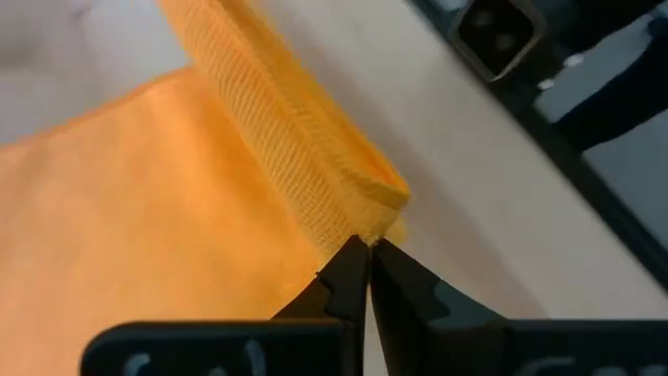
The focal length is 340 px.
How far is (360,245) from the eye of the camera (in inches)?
3.78

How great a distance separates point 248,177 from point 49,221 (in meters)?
0.094

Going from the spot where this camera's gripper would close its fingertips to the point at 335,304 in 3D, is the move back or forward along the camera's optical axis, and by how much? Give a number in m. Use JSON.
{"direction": "back", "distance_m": 0.047}

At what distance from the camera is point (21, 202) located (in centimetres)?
15.8

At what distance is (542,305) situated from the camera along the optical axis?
0.545 feet

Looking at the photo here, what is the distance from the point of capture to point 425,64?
20.6 cm

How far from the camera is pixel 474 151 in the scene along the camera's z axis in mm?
190

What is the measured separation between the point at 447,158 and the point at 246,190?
10.9cm

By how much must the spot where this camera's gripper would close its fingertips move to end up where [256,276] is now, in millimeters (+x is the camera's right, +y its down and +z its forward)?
(-48, 20, 48)

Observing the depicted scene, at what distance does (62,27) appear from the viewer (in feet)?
0.623

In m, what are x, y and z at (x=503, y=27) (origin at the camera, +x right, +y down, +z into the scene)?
(0.087, -0.086, 0.176)

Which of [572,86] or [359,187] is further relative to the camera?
[572,86]

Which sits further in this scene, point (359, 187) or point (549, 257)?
point (549, 257)

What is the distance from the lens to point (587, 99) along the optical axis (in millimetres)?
204

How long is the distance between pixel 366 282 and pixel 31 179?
0.585ft

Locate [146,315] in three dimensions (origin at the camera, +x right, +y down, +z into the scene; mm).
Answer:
(-84, 55, 148)

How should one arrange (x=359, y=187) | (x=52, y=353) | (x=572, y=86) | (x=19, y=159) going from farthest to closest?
1. (x=572, y=86)
2. (x=19, y=159)
3. (x=52, y=353)
4. (x=359, y=187)

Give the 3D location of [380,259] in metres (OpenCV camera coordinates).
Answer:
(0.011, 0.017, 0.087)

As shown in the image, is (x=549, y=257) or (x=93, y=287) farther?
(x=549, y=257)

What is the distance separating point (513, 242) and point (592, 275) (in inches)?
1.74

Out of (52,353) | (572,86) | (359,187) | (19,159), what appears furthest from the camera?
(572,86)

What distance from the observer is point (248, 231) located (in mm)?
163

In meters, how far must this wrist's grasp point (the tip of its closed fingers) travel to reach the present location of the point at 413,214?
0.072

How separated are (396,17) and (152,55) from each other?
0.488 feet

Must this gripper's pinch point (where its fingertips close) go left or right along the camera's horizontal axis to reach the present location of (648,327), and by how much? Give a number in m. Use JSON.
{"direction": "right", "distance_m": 0.022}

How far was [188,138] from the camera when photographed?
0.575 ft

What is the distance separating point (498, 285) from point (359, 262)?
11.6 centimetres
